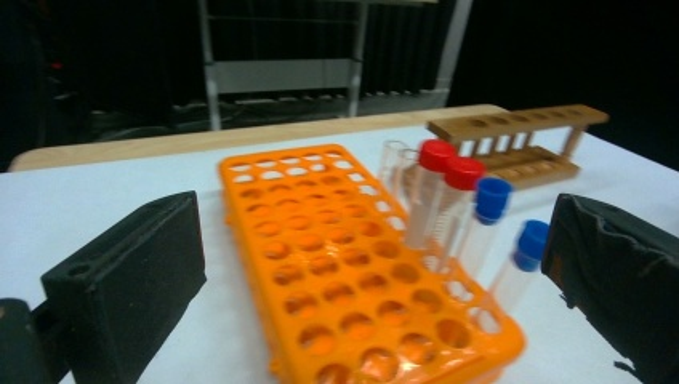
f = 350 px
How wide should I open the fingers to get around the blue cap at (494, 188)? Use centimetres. approximately 1.3 centimetres
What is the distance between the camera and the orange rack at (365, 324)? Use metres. approximately 0.185 metres
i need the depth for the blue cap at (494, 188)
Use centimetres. approximately 17.0 centimetres
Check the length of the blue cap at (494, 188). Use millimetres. approximately 22 millimetres
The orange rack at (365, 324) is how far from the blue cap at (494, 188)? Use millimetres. approximately 96 millimetres
